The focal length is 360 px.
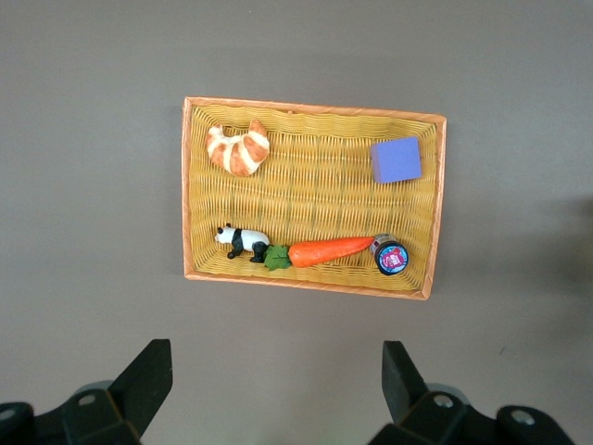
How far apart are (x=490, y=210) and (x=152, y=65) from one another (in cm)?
61.5

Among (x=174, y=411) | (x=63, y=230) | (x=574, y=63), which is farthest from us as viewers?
(x=174, y=411)

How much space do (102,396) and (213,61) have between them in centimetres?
58.1

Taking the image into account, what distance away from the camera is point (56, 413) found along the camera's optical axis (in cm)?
10.6

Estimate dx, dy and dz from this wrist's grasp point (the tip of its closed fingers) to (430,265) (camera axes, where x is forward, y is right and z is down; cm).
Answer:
(39.0, 21.3, -0.2)

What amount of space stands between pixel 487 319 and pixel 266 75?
56.5 cm

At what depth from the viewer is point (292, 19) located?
0.571 m

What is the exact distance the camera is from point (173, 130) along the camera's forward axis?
0.605 m

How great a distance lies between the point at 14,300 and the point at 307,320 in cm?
54.6

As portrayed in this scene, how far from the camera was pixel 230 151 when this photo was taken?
564mm

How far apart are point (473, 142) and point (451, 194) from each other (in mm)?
90

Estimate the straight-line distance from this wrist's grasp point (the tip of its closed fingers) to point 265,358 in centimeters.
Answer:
52.8

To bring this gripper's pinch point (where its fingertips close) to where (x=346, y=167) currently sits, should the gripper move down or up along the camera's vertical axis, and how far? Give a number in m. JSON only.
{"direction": "up", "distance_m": 0.161}

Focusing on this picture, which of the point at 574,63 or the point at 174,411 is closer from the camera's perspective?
the point at 574,63

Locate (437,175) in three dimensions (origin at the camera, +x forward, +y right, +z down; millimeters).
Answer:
(532, 205, -75)

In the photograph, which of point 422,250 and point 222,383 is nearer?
point 422,250

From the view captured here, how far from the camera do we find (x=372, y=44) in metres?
0.571

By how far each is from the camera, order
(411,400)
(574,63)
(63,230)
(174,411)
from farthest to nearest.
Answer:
1. (174,411)
2. (63,230)
3. (574,63)
4. (411,400)

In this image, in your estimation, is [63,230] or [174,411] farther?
[174,411]

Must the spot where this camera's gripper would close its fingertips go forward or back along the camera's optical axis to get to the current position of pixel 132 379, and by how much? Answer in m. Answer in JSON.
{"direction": "back", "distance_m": 0.046}

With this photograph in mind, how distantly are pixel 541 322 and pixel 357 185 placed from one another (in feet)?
1.332

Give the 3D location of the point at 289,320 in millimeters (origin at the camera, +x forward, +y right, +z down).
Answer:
(645, -18, 169)

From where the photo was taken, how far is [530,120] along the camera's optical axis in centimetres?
57.7

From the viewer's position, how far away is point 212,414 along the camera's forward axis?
0.680m

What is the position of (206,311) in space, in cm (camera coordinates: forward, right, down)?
(65.0, -16.9, 15.5)

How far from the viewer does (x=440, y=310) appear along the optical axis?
24.82 inches

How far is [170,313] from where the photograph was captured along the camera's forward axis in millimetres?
653
